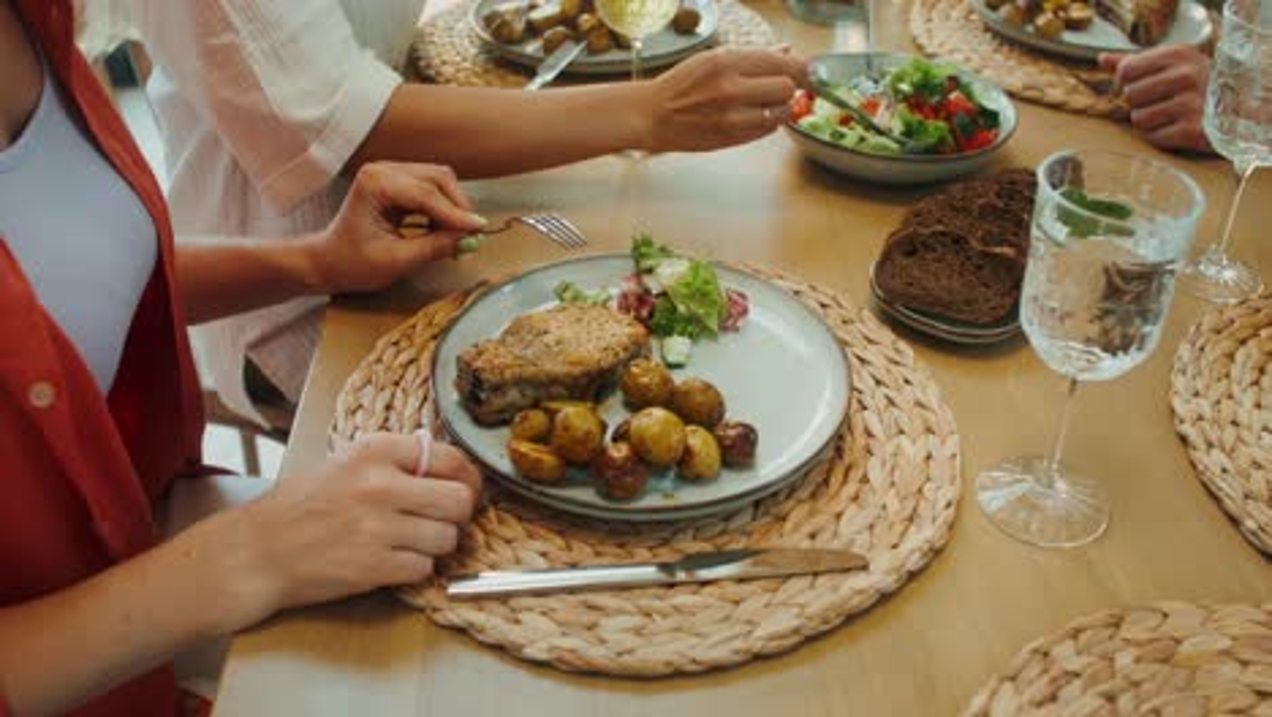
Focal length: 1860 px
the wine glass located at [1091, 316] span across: 8.0 centimeters
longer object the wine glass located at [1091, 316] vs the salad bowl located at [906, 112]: the wine glass
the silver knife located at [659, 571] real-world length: 23.1 centimeters
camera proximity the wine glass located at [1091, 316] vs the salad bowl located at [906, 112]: the wine glass
